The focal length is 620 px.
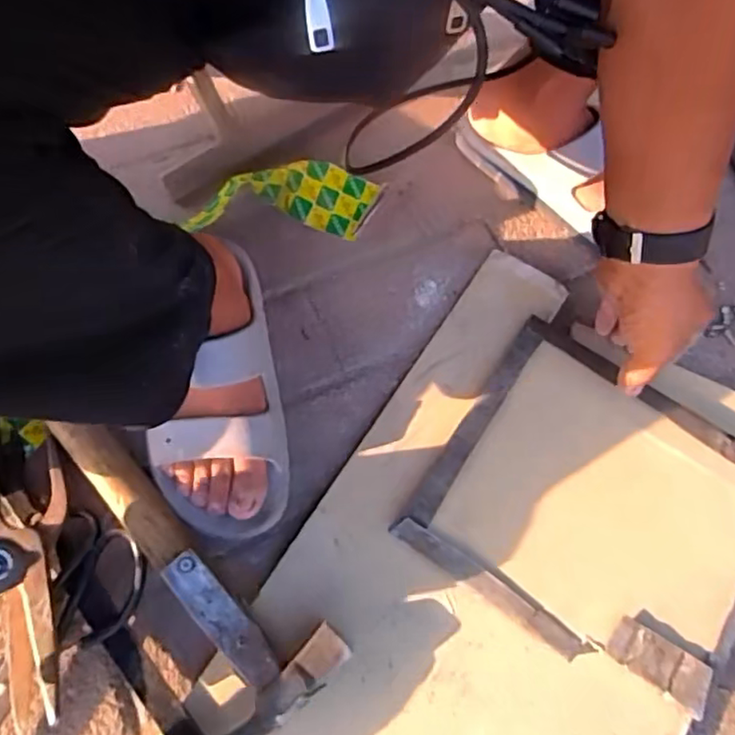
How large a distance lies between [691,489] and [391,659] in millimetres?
281

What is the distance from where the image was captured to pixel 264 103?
0.647 m

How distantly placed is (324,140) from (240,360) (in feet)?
0.961

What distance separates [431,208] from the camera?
64.9cm

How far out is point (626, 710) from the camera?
1.506 ft

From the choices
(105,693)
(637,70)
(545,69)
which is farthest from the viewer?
(545,69)

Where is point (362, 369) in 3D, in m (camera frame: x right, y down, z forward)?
(-0.005, 0.002, 0.575)

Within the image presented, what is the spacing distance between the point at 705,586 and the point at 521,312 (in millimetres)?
268

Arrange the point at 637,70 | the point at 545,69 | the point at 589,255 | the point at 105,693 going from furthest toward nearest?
the point at 589,255
the point at 545,69
the point at 105,693
the point at 637,70

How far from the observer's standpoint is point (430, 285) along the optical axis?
608mm

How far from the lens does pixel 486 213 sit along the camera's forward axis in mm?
643

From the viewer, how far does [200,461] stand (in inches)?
19.46

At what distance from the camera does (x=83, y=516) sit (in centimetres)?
50.0

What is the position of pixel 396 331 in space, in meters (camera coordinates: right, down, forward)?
(0.027, -0.035, 0.590)

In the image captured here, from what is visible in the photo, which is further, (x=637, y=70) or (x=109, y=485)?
(x=109, y=485)

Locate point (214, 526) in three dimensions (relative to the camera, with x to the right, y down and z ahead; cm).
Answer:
(-12.3, 12.8, 49.5)

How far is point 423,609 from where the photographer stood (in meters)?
0.489

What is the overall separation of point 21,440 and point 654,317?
1.694 feet

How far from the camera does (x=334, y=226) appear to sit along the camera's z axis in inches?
24.72

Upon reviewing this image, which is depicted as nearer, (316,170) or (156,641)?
(156,641)

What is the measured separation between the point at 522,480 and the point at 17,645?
0.402 meters

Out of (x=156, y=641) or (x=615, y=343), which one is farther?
(x=615, y=343)

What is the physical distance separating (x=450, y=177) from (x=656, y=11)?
0.346 metres
